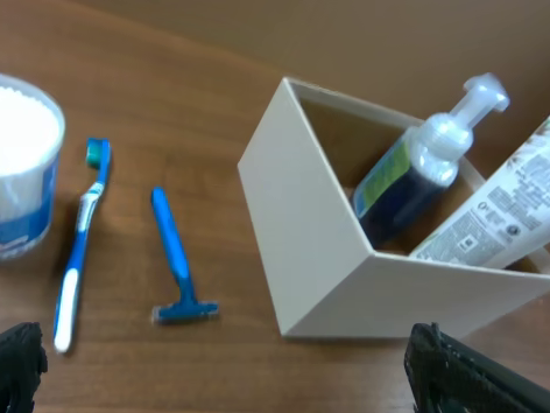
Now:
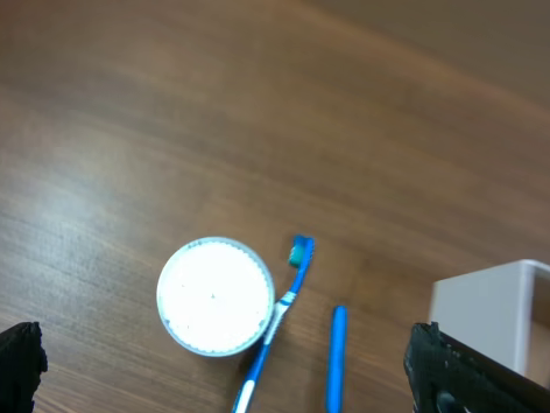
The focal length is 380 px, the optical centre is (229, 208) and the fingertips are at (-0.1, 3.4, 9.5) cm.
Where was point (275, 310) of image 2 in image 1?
[84, 200]
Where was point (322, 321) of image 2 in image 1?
[141, 209]
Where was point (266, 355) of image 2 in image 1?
[85, 244]
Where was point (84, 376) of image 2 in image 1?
out of view
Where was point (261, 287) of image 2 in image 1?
[54, 129]
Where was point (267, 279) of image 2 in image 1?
[60, 124]
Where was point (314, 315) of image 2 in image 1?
[131, 205]
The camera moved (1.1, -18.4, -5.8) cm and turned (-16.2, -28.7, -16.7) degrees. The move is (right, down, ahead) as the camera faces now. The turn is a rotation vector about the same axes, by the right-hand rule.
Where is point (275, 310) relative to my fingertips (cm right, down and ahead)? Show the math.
Same point in image 1: (84, 200)
Lens distortion: small
Without the rotation = (84, 200) rotated by (16.2, 28.7, 16.7) degrees = (302, 77)
Parallax in y = 77 − 310 = -233 px
Pixels from centre = 77 − 208 = -131 px
Depth = (focal length × move down − pixels from centre × move ahead) / parallax = (380 × (-18.4) − (-131) × (-5.8)) / (-233) = (-6992 − 759.8) / (-233) = -7751.8 / (-233) = 33.3 cm
Right of the camera = (x − centre x) × depth / focal length = (275 − 229) × 33.3 / 380 = 4.0 cm
Down from the camera = (y − centre y) × depth / focal length = (310 − 208) × 33.3 / 380 = 8.9 cm
Offset = (right, down, depth) − fingertips = (4.0, 8.9, 33.3) − (-0.1, 3.4, 9.5) = (4.1, 5.5, 23.8) cm
Between the fingers? no
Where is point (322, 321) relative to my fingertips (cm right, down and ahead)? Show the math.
Same point in image 1: (141, 209)
Lens distortion: small
Without the rotation = (141, 209) rotated by (16.2, 28.7, 16.7) degrees = (355, 99)
Parallax in y = 99 − 321 = -222 px
Pixels from centre = 99 − 208 = -109 px
Depth = (focal length × move down − pixels from centre × move ahead) / parallax = (380 × (-18.4) − (-109) × (-5.8)) / (-222) = (-6992 − 632.2) / (-222) = -7624.2 / (-222) = 34.3 cm
Right of the camera = (x − centre x) × depth / focal length = (322 − 229) × 34.3 / 380 = 8.4 cm
Down from the camera = (y − centre y) × depth / focal length = (321 − 208) × 34.3 / 380 = 10.2 cm
Offset = (right, down, depth) − fingertips = (8.4, 10.2, 34.3) − (-0.1, 3.4, 9.5) = (8.5, 6.8, 24.8) cm
Between the fingers? no
